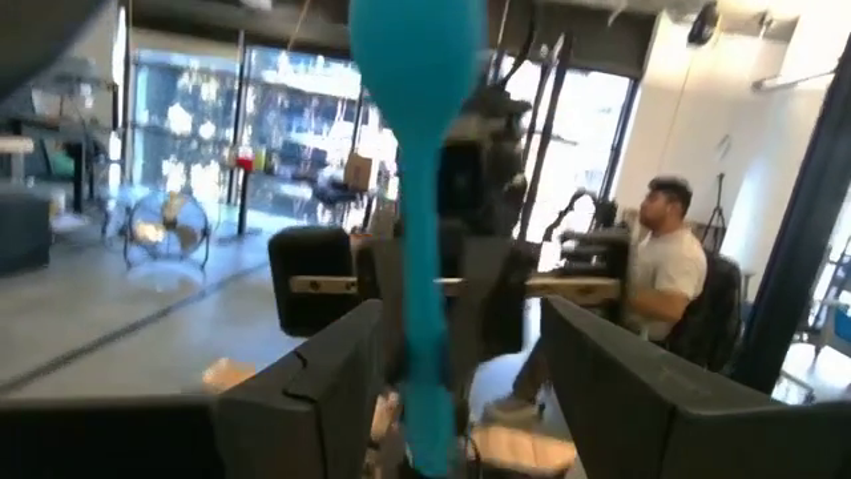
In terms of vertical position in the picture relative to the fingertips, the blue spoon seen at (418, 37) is further up.
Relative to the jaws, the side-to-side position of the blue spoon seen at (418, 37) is 13 mm to the left.
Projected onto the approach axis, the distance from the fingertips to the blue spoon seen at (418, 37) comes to 41 mm.
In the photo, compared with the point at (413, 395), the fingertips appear higher.
